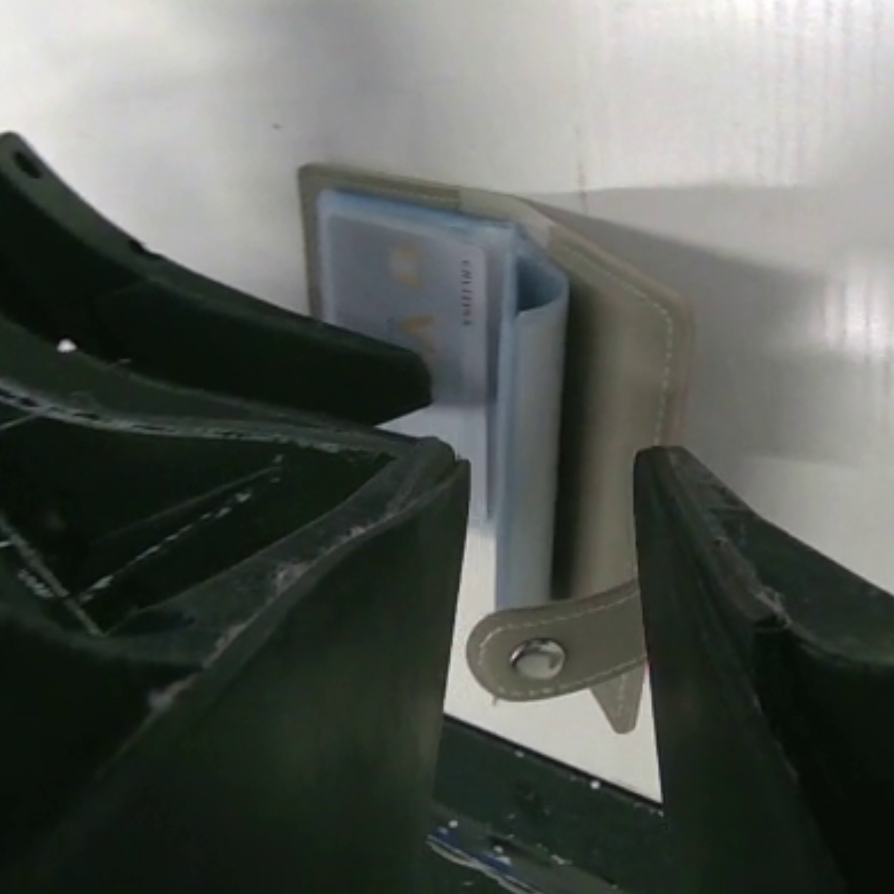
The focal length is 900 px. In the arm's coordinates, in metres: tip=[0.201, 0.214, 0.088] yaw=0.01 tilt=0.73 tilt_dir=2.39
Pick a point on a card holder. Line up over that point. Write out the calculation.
Card holder: pixel (577, 641)
Going straight down, the gripper lands at: (737, 321)
Gap right in the image: about 0.002 m
Gap up in the image: about -0.041 m
Image right, in the arm's axes = (cos(yaw), sin(yaw)) = (cos(0.01), sin(0.01)) = (1.000, 0.010)
Image up, in the arm's axes = (-sin(yaw), cos(yaw)) = (-0.010, 1.000)
Move = gap right * image right + gap up * image up = 0.002 * (1.000, 0.010) + (-0.041) * (-0.010, 1.000) = (0.002, -0.041) m
Goal = tip + move = (0.201, 0.214) + (0.002, -0.041) = (0.203, 0.173) m
Distance to move = sqrt(0.002^2 + (-0.041)^2) = 0.041 m
Already lined up (within 0.02 m)? 0.041 >= 0.02, so no
